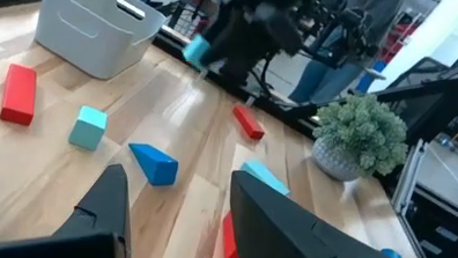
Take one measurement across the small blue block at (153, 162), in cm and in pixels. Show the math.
Real size ≈ 3.0 cm
Edge pixels: (142, 168), (167, 155)
Size in the image = √((167 - 142)² + (168 - 155)²) = 28 px
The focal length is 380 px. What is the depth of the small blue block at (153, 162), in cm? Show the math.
Depth = focal length × real size / size in the image = 380 × 3.0 / 28 = 40.7 cm
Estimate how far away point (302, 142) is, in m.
0.720
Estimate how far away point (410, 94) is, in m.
0.705
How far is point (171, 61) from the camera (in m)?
0.731
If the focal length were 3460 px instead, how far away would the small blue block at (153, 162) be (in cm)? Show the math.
Depth = focal length × real size / size in the image = 3460 × 3.0 / 28 = 370.7 cm
